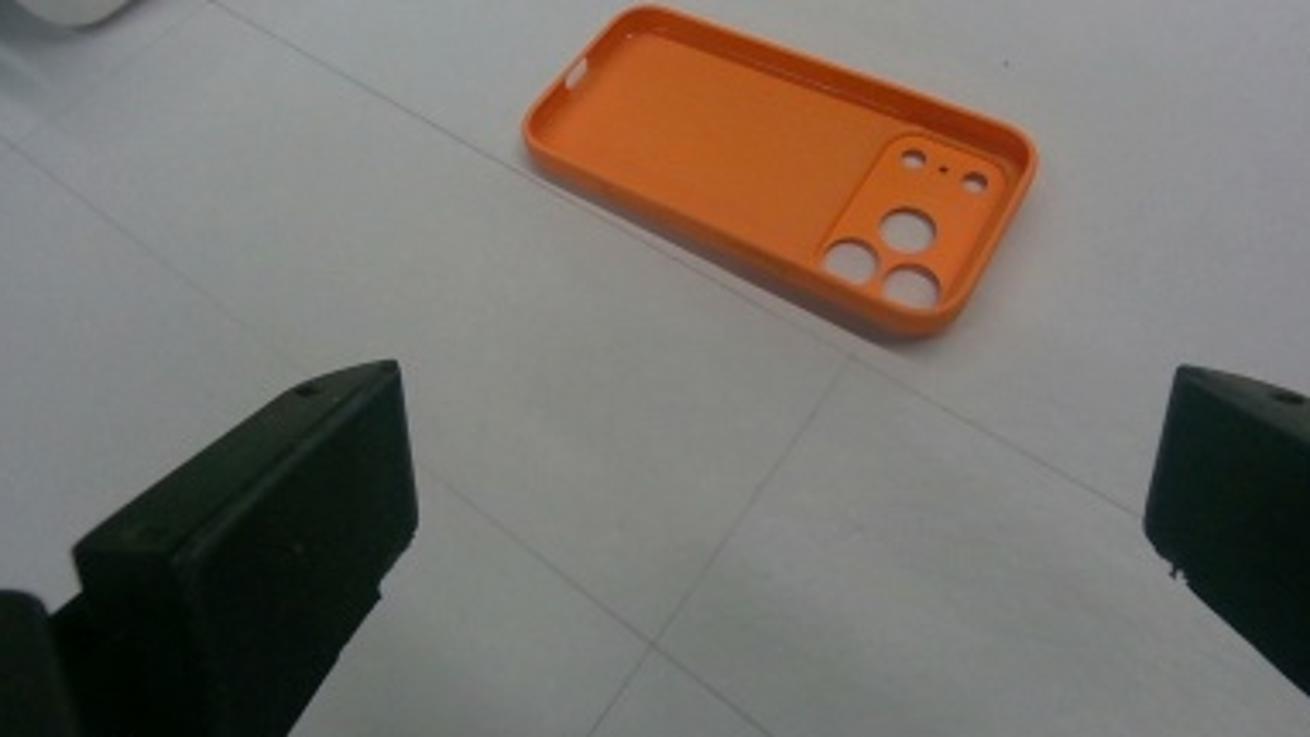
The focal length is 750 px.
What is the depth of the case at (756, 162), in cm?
24.8
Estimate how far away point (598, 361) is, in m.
0.22
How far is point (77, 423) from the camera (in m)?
0.22
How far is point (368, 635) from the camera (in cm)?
18.7
